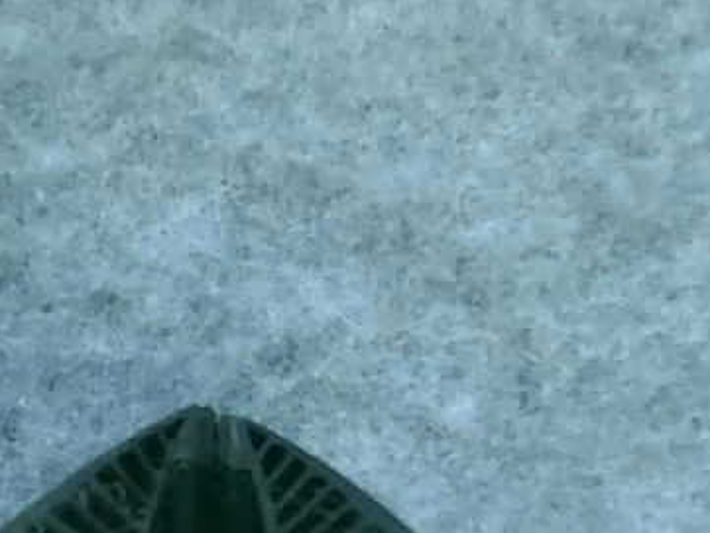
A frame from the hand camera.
Operator: How far apart, point to point, are the spot at column 414, row 81 and the spot at column 219, row 378? Use centimeters.
Robot: 5.9
Operator: Is the spot at column 215, row 498 farther from the camera than the spot at column 341, row 374, or is it the other way around?
Robot: spot at column 341, row 374
Operator: What depth would a depth sensor at the camera report for the spot at column 85, row 500? Use centimeters.
Robot: 10.3
Operator: From where this photo was taken, how far away is the spot at column 414, row 81? Use centimeters.
Robot: 14.9
Operator: How far is the spot at column 215, row 498 from the spot at column 85, row 500? Use centimeters.
Robot: 1.8
Operator: How much is the distance from the spot at column 441, row 166 to the spot at column 341, row 374? Use centimeters.
Robot: 3.8
